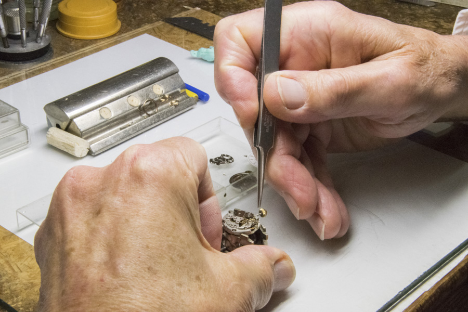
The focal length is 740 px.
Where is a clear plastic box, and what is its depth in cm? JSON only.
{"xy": [220, 175], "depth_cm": 41.2}
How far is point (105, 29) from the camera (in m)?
0.58
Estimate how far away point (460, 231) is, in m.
0.38
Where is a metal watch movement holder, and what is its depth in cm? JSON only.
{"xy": [121, 105], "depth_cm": 45.5}
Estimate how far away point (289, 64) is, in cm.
41.1
